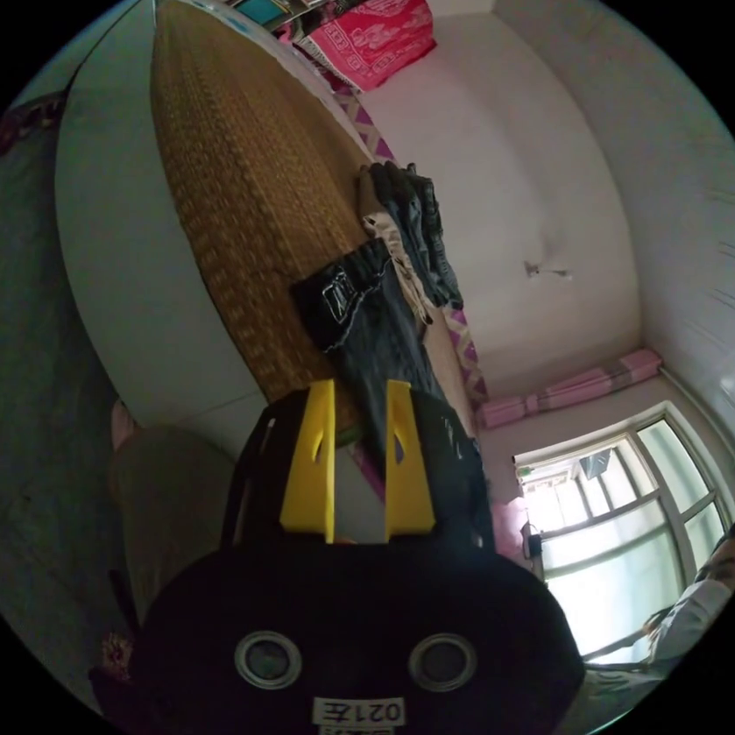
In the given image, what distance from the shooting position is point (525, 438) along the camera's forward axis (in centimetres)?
223.6

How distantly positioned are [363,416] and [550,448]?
2646 mm

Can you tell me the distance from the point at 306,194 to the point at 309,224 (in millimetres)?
75

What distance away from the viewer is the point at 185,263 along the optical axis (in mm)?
179

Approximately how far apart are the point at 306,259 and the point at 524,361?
3029 mm

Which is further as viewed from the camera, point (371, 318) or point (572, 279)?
point (572, 279)

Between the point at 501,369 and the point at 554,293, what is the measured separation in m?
1.073

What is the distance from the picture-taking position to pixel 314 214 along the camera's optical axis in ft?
0.975

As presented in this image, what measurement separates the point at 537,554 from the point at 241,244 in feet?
7.888

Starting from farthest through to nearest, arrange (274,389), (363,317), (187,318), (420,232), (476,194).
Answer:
1. (476,194)
2. (420,232)
3. (363,317)
4. (274,389)
5. (187,318)

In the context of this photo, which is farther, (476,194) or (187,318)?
(476,194)

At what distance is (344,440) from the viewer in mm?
259

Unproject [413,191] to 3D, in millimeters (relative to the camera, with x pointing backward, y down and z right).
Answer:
(-548, -457, 118)

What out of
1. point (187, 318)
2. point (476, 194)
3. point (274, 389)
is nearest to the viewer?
point (187, 318)

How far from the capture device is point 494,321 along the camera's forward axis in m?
2.500

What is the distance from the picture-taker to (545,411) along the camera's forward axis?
2347mm

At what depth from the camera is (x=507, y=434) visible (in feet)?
7.815

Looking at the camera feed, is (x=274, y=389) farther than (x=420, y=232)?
No

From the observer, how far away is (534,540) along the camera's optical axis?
4.649 ft

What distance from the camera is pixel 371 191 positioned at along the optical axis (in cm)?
56.0

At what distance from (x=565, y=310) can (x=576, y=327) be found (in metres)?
0.263

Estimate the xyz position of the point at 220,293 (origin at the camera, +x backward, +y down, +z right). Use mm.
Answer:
(-197, -68, -133)

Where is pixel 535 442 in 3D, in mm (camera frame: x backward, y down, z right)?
(-2139, 752, 1738)
